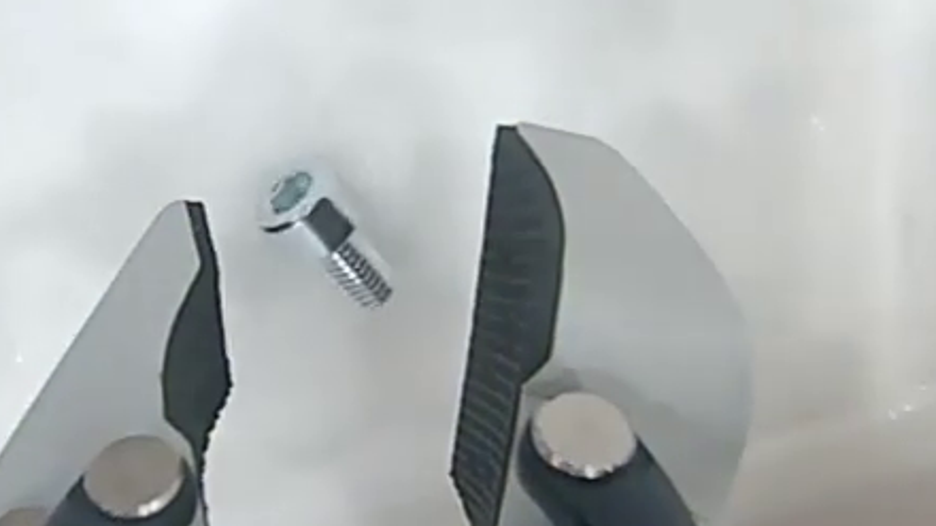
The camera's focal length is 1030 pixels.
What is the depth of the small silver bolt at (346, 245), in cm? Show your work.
Real size ≈ 2.2 cm
Edge pixels: (271, 185), (390, 281)
Apparent size = √((390 - 271)² + (281 - 185)²) = 153 px
Distance = focal length × real size / apparent size = 1030 × 2.2 / 153 = 14.8 cm
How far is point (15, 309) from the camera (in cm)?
15.8
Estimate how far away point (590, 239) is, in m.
0.102
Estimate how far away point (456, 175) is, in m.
0.143
